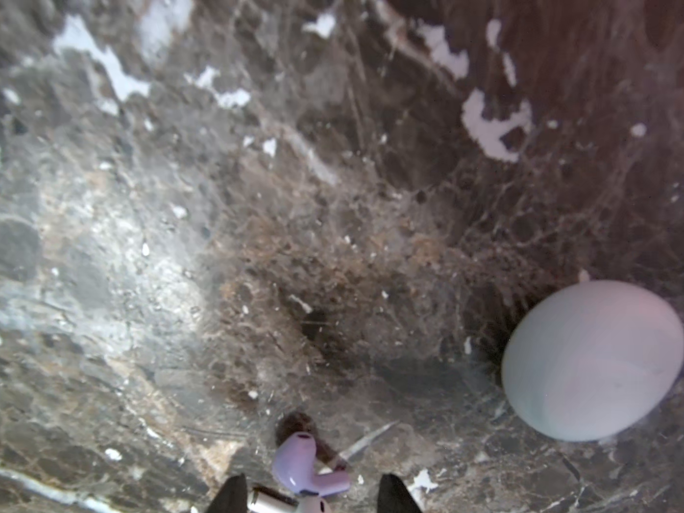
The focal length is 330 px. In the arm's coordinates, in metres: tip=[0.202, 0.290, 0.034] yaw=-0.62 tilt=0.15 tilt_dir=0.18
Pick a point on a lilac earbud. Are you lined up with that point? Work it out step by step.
Lilac earbud: pixel (295, 456)
Going straight down, the gripper lands at: (306, 446)
Error right in the picture ≈ -0.004 m
Error up in the picture ≈ -0.002 m
Picture right, in the arm's axes = (cos(yaw), sin(yaw)) = (cos(-0.62), sin(-0.62)) = (0.814, -0.581)
Picture up, in the arm's axes = (-sin(yaw), cos(yaw)) = (0.581, 0.814)
Move = error right * picture right + error up * picture up = -0.004 * (0.814, -0.581) + (-0.002) * (0.581, 0.814) = (-0.004, 0.001) m
Target = tip + move = (0.202, 0.290) + (-0.004, 0.001) = (0.198, 0.291) m
Length of the move = sqrt((-0.004)^2 + 0.001^2) = 0.004 m
Lined up (within 0.02 m)? 0.004 < 0.02, so yes
